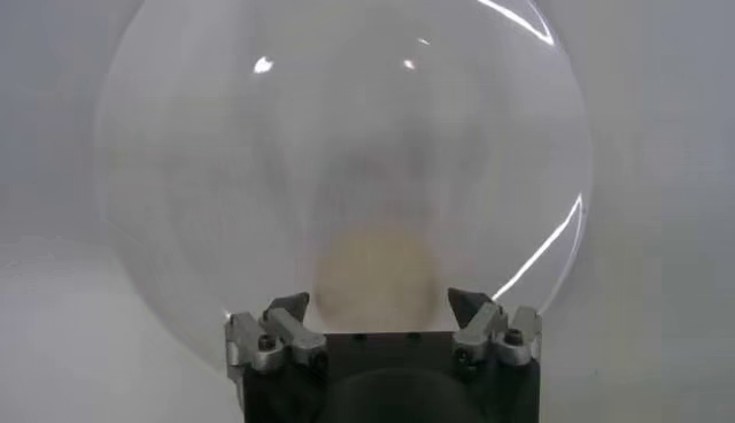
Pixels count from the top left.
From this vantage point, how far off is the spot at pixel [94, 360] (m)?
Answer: 0.243 m.
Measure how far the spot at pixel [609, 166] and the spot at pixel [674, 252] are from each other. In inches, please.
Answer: 3.2 in.
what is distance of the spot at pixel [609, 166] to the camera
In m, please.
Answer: 0.280 m.
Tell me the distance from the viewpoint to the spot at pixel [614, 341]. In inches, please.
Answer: 10.8 in.
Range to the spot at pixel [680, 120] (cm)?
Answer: 28.7 cm.
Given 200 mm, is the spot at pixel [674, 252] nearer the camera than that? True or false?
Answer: False.
